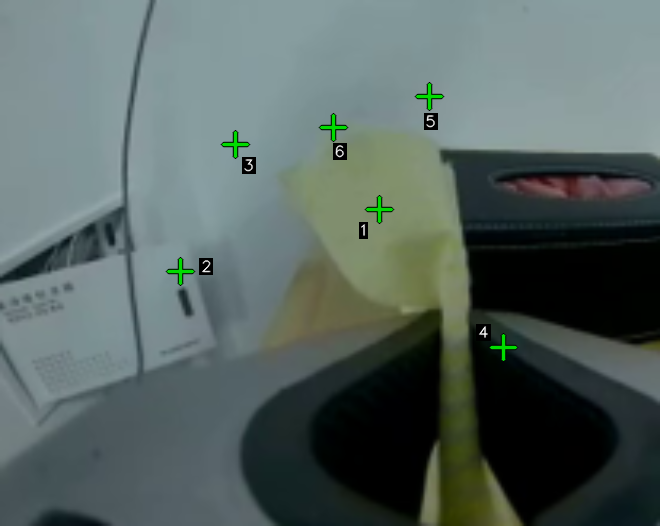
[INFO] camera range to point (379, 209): 11.7 centimeters
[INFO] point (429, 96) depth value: 49.5 centimeters
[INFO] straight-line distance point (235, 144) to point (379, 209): 58.1 centimeters
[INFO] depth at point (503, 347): 8.7 centimeters
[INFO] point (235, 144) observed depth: 63.6 centimeters
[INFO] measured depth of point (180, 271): 55.2 centimeters
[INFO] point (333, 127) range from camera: 56.8 centimeters
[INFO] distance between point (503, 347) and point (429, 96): 50.1 centimeters
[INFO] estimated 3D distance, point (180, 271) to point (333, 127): 31.6 centimeters
